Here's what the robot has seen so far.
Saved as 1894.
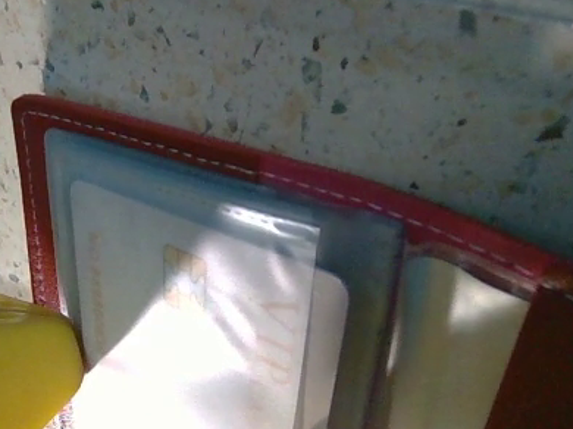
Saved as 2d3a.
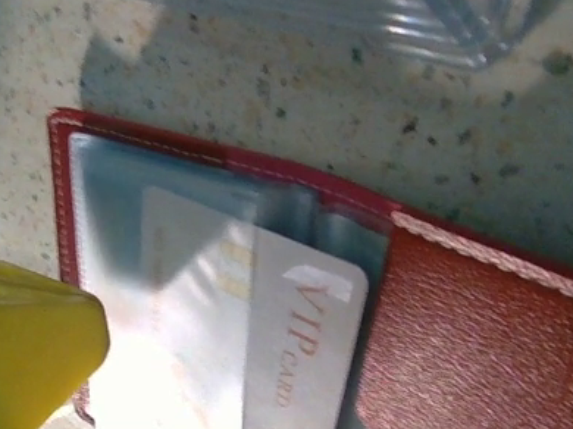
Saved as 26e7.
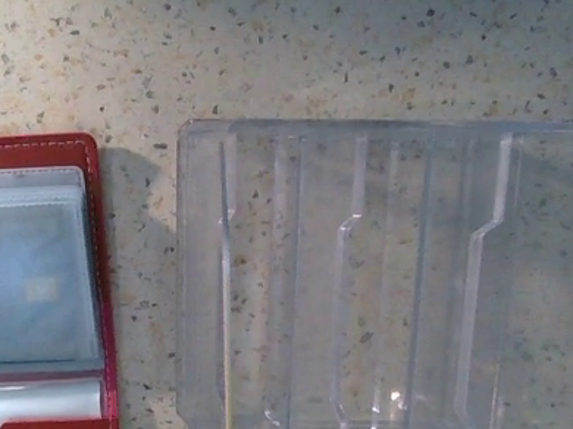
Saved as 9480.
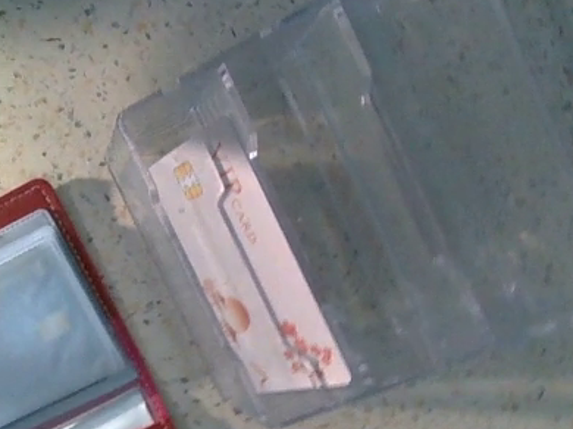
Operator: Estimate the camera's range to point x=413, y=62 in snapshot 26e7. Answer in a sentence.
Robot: The depth is 19.7 cm.
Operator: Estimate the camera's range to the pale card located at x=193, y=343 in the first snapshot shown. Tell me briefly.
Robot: Around 9.4 cm.
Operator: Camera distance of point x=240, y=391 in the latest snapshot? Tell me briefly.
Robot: Approximately 21.0 cm.
